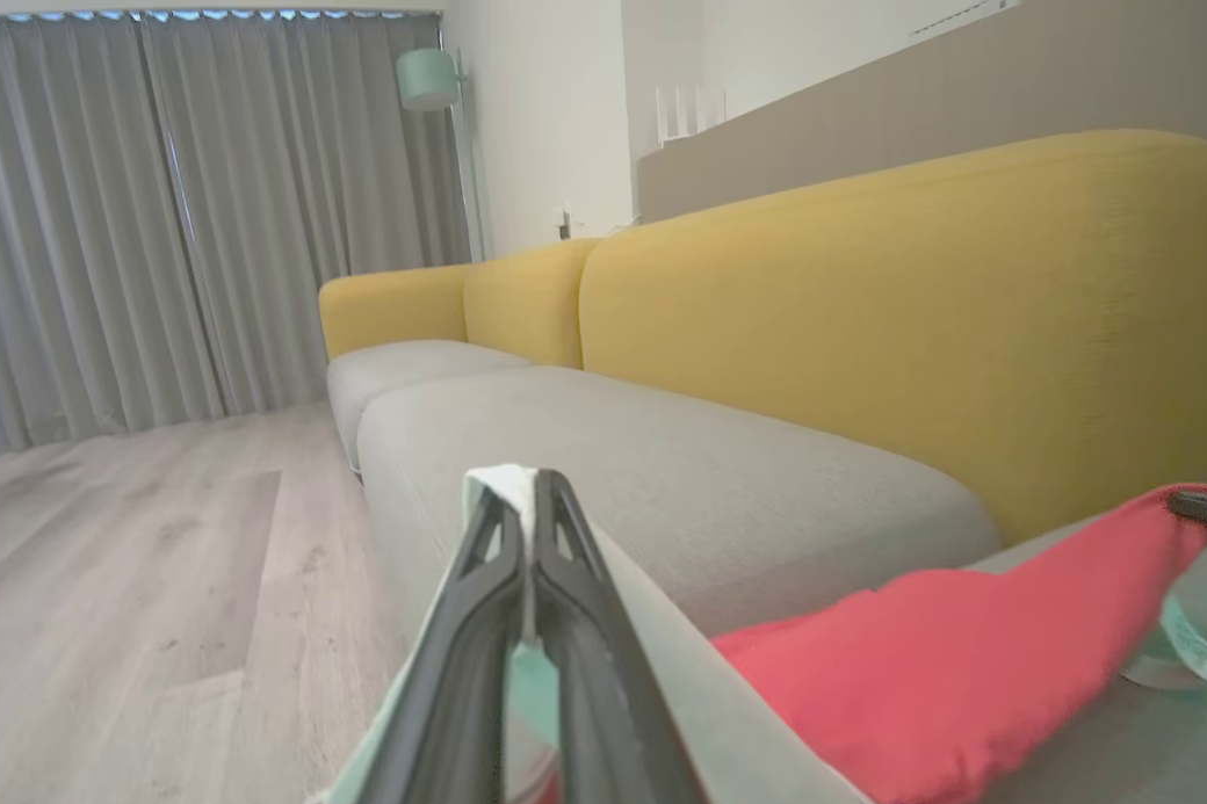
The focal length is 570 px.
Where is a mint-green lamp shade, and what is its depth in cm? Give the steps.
Position in the image: (428, 78)
Endpoints: (397, 85), (460, 74)
Size in pixels = √((460 - 397)² + (85 - 74)²) = 64 px
Physical size ≈ 31.2 cm
Distance = focal length × physical size / size in pixels = 570 × 31.2 / 64 = 277.9 cm
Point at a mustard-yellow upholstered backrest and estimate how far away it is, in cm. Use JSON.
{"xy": [920, 302], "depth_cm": 63.6}
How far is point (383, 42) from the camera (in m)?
3.099
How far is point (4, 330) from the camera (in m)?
2.773
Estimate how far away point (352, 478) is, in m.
1.869
